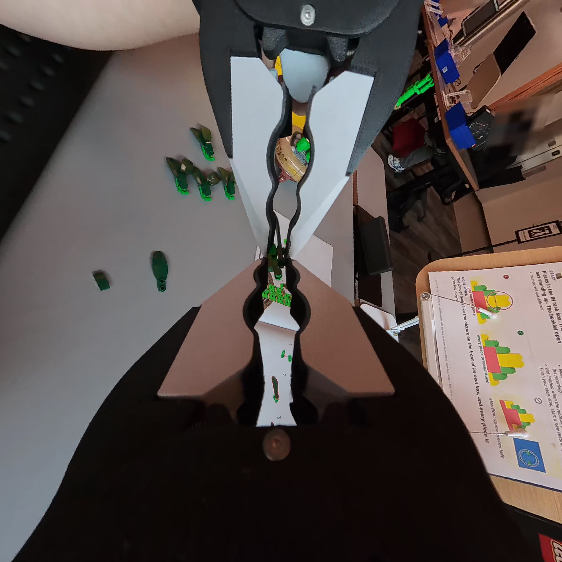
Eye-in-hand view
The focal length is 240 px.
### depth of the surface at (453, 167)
2.00 m.

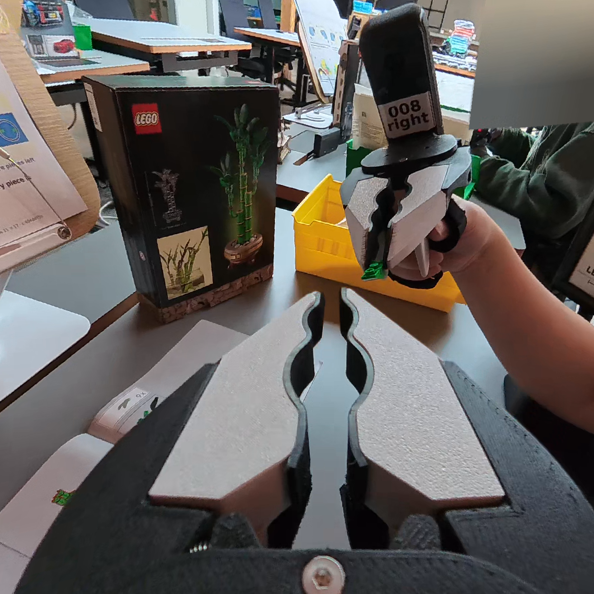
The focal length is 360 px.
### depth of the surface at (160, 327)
0.49 m.

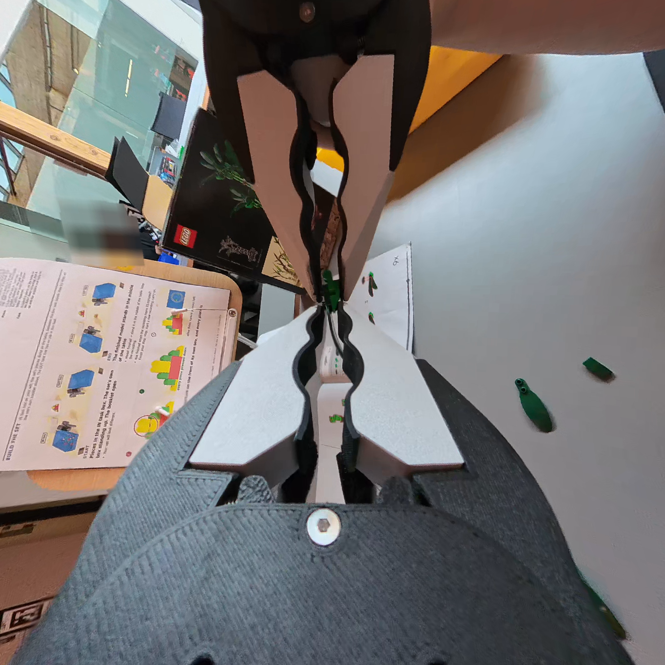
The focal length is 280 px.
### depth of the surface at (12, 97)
3.22 m.

